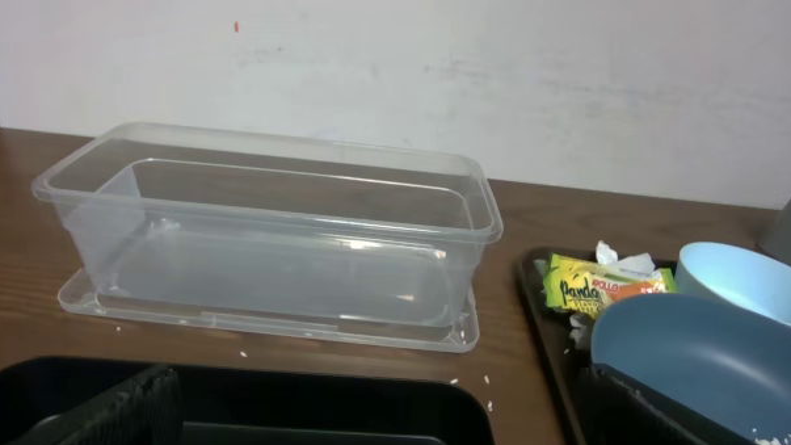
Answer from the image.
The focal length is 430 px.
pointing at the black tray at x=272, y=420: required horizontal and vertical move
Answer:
Needs 6.3 cm left and 13.9 cm down to point at the black tray at x=272, y=420.
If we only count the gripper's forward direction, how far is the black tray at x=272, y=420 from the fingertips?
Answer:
11.0 cm ahead.
